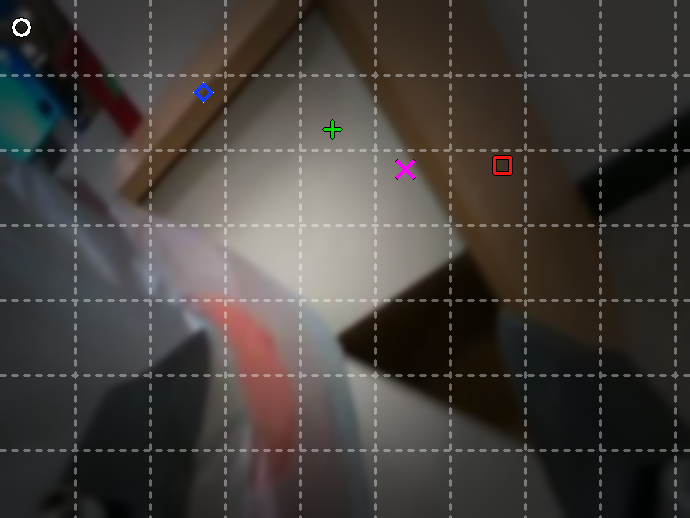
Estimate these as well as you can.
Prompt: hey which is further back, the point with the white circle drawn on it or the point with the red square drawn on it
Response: point with the white circle drawn on it

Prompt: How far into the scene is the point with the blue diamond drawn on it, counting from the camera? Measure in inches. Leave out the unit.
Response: 13.6

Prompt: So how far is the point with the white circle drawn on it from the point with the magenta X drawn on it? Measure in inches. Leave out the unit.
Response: 43.5

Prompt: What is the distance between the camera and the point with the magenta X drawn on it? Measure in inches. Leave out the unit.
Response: 14.6

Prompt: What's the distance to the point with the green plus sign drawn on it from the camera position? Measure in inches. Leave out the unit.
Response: 14.3

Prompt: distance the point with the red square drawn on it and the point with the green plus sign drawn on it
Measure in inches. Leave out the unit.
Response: 6.7

